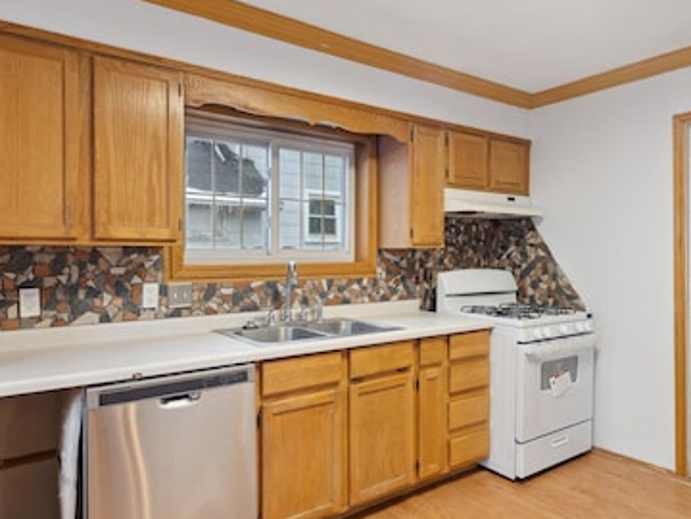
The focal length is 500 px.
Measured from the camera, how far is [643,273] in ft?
10.5

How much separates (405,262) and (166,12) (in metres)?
2.08

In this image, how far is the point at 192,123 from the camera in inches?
103

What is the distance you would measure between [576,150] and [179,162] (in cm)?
274

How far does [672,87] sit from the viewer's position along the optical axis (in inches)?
121

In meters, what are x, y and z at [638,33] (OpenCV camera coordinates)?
(1.59, -1.24, 2.76)

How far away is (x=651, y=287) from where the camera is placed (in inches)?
125

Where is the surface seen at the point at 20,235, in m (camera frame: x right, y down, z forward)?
(-1.24, -0.09, 1.84)

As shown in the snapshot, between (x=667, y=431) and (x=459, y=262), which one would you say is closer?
(x=667, y=431)

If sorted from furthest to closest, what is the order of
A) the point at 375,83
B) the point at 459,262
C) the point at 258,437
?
the point at 459,262, the point at 375,83, the point at 258,437

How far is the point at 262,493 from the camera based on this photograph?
214 centimetres

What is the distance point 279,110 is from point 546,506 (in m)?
2.50

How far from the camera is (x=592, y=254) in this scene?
3461mm

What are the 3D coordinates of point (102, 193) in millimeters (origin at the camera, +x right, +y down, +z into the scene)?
(-1009, -276, 2024)

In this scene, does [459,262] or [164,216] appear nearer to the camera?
[164,216]

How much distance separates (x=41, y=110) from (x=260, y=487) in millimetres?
1774

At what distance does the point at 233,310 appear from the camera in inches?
105

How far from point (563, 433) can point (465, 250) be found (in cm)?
139

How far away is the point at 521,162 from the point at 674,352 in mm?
1612

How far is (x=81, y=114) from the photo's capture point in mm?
1985

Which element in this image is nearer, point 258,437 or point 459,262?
point 258,437

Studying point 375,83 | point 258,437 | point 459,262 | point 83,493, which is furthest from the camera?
point 459,262

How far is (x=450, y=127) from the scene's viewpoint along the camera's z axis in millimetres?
3332
